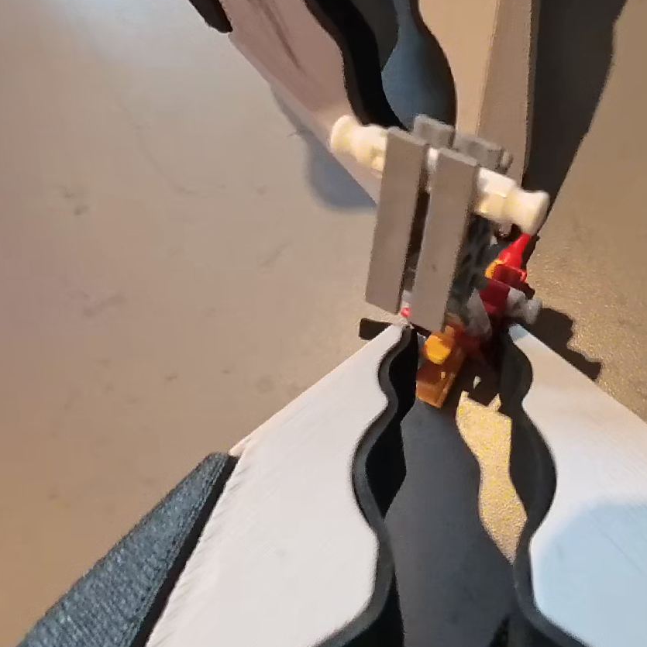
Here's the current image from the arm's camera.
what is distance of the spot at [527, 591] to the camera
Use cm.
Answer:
6.6 cm.
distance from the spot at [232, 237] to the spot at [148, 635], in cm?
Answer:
13.0 cm.
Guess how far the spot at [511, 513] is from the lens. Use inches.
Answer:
5.4 in.
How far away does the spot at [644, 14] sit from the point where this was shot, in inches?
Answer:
6.3 in.
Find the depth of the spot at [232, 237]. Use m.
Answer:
0.188 m.
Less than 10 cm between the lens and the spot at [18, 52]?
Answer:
No.
